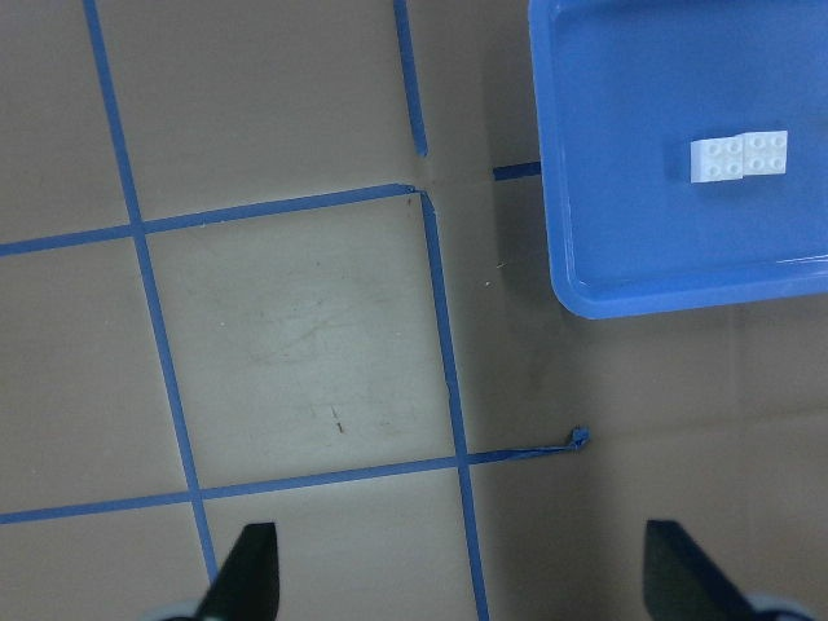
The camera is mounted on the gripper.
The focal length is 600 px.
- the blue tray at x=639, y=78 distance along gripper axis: 33.1 centimetres
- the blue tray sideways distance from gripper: Right by 16.2 centimetres
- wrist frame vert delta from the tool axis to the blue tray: Up by 20.8 centimetres
